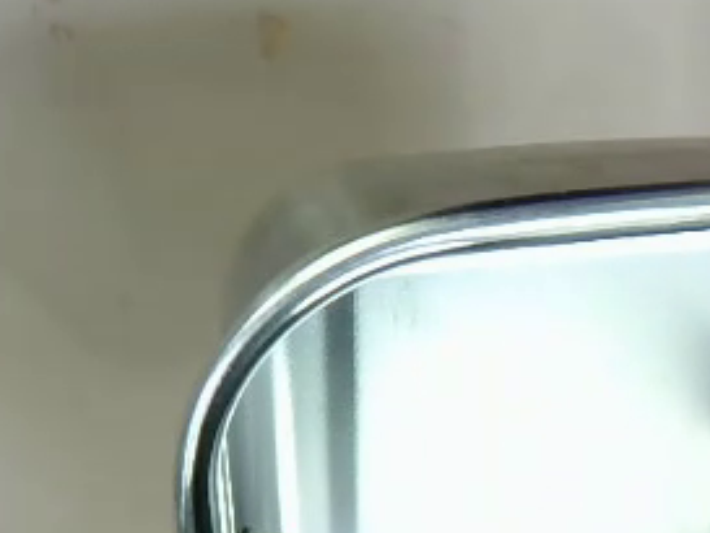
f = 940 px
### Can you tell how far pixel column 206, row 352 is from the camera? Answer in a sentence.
I'd estimate 26.9 centimeters.

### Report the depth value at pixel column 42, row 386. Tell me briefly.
Looks like 26.2 centimeters.

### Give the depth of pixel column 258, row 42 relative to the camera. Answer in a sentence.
It's roughly 24.4 centimeters from the lens.

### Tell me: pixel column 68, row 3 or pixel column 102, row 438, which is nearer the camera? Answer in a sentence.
That would be pixel column 68, row 3.

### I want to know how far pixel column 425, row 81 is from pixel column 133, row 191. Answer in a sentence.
I'd say 8.5 centimeters.

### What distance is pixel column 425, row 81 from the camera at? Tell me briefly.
Close to 25.9 centimeters.

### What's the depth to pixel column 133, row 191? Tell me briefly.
Around 24.9 centimeters.

